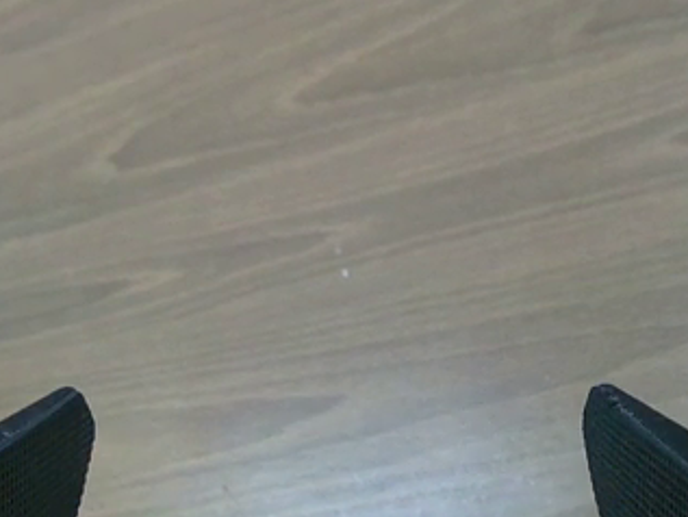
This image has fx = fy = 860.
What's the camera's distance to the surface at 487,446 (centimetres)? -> ~31.3 cm.
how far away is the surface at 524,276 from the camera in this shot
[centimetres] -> ~32.7 cm.
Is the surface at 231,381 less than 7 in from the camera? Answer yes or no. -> No.
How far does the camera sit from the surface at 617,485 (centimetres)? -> ~12.8 cm.
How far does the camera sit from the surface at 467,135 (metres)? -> ~0.357 m.
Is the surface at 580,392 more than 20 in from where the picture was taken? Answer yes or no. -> No.
